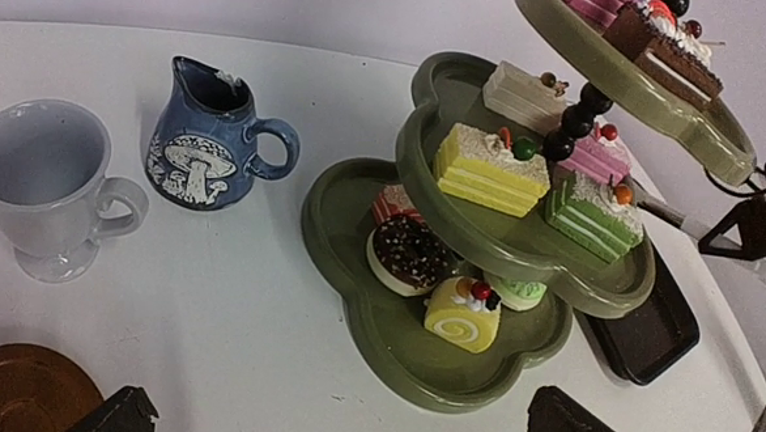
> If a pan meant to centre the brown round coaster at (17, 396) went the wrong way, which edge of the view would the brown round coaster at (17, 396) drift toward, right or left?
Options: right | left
left
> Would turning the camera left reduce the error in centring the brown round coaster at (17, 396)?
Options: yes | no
yes
